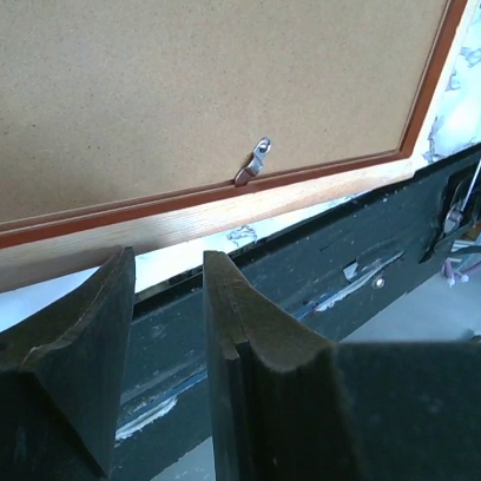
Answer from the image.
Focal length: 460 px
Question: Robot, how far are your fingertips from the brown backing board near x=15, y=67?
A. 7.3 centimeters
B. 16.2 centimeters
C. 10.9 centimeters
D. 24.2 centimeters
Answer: A

